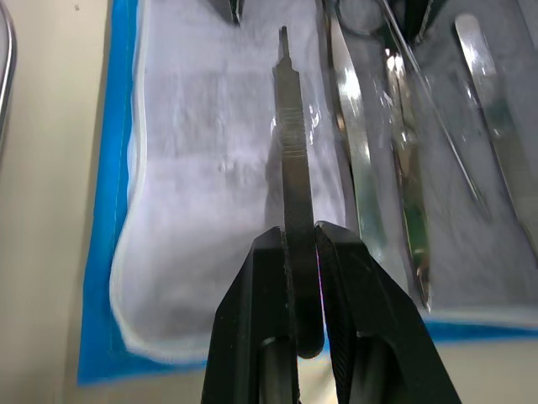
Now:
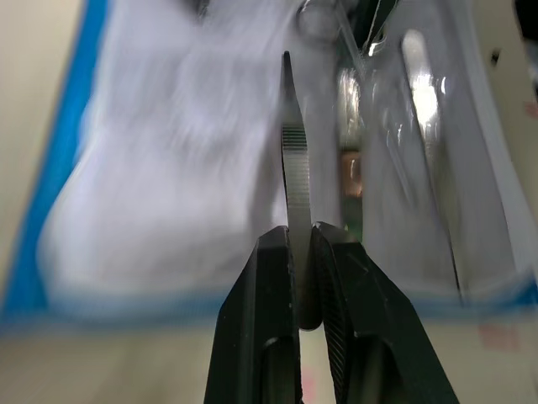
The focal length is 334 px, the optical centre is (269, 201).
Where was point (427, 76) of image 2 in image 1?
[487, 60]
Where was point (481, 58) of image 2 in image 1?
out of view
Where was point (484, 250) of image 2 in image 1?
out of view
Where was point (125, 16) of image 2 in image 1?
[153, 34]
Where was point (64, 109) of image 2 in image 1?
[107, 146]
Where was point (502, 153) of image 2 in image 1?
out of view
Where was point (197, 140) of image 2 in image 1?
[248, 164]
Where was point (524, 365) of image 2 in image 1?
out of view
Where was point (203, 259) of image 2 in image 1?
hidden
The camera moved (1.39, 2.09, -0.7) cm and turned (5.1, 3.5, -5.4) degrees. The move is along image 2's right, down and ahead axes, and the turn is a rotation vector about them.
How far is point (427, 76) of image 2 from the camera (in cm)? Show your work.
Same point in image 1: (487, 60)
Lens distortion: small
Without the rotation = (487, 60) rotated by (-5.1, -3.5, 5.4) degrees = (463, 117)
Disparity in y = 117 - 76 = 41 px
Pixels from centre = 117 - 201 = -84 px
Depth = (focal length * move down - pixels from centre * move ahead) / disparity = (334 * 2.09 - (-84) * (-0.7)) / 41 = (698.06 - 58.8) / 41 = 639.26 / 41 = 15.6 cm
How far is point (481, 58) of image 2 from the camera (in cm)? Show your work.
Same point in image 1: out of view, so can't triangulate
Estimated depth ≈ 16.6 cm
